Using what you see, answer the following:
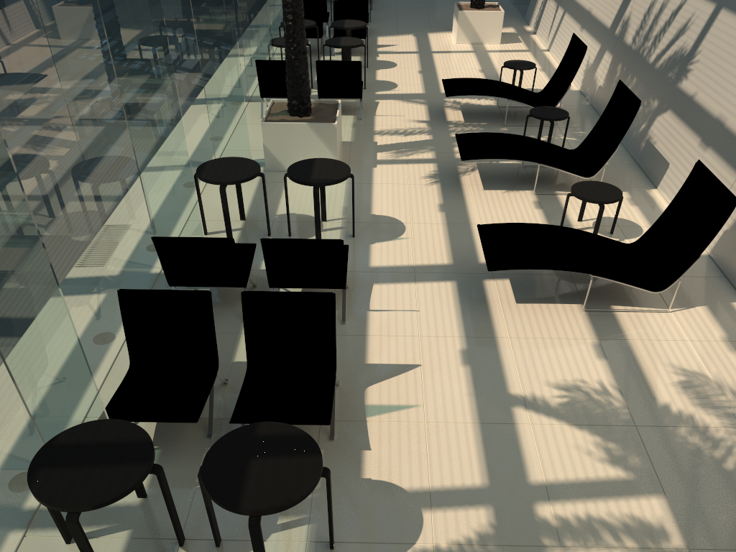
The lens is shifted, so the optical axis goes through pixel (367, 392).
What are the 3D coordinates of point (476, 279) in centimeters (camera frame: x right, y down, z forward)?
(113, -117, 650)

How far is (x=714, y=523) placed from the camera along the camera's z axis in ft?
13.8

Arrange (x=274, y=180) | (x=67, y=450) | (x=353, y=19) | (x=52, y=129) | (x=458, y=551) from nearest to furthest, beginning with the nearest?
(x=67, y=450)
(x=458, y=551)
(x=52, y=129)
(x=274, y=180)
(x=353, y=19)

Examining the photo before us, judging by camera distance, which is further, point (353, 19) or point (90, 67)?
point (353, 19)

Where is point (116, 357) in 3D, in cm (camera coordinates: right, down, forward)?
(-221, -31, 549)

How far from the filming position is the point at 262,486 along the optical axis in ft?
11.2

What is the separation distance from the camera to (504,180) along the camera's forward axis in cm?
841

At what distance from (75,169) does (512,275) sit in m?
4.17

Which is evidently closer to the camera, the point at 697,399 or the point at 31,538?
the point at 31,538

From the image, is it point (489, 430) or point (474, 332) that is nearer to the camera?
point (489, 430)

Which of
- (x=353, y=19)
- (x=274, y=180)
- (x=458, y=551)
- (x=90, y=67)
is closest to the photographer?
(x=458, y=551)

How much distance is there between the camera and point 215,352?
493 centimetres

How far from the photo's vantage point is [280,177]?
27.8 ft

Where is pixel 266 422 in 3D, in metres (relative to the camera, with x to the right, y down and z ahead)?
(-0.62, 0.18, 3.79)

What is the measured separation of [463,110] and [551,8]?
5.65m

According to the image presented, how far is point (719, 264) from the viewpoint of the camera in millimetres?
6717

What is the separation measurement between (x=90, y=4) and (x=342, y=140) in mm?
5007

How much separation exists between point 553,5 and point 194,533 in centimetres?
1465

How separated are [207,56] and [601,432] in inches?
262

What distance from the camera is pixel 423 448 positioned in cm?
469

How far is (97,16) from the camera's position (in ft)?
16.5

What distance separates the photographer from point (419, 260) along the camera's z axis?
680 cm

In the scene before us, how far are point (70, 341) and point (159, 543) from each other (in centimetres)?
139
